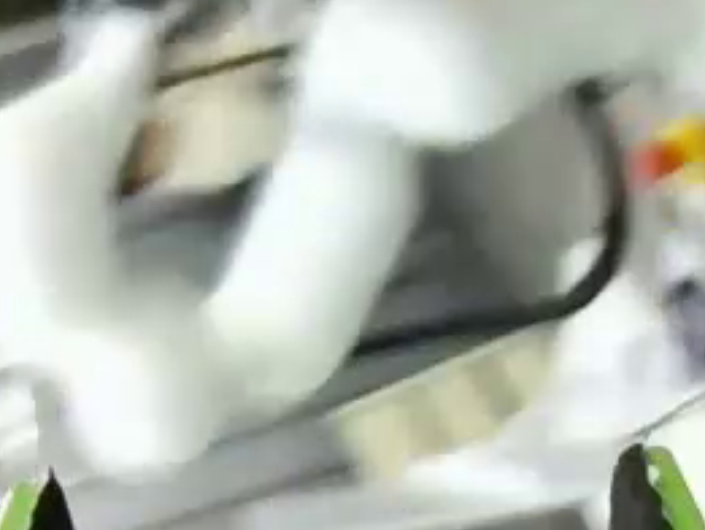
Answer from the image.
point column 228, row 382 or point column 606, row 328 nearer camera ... point column 228, row 382
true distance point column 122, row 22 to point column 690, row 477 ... 28.2 inches
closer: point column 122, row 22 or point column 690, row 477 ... point column 122, row 22
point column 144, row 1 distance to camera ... 28.3 inches
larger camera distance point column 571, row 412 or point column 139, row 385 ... point column 571, row 412
